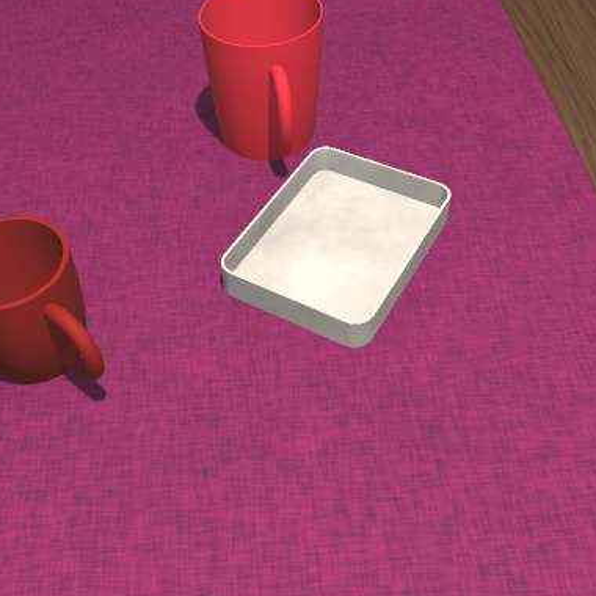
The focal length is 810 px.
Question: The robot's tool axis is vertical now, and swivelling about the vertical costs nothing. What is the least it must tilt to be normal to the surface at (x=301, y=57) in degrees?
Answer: 88

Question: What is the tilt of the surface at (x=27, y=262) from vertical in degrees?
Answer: 3

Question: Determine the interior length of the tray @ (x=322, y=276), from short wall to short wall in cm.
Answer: 14

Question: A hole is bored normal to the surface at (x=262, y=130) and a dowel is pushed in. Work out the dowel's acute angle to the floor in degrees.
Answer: 5

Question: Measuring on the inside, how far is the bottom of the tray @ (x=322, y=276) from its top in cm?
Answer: 2

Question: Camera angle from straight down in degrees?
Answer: 40

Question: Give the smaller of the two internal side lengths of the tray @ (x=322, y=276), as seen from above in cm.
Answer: 11

